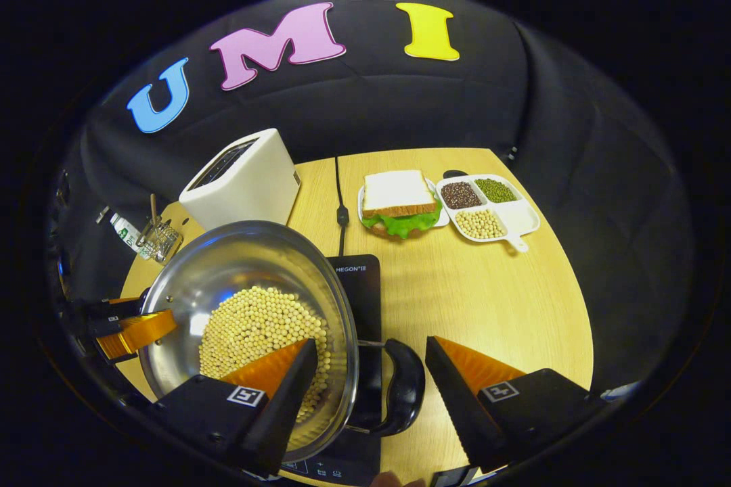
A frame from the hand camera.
Q1. If a grasp were aimed at the exact centre of this view, on which side of the pot located at 248,254 would the gripper close, left or right?
A1. right

Q2. Scanning the photo from its left edge to its right, does the centre come after or before the pot located at 248,254?
A2. after

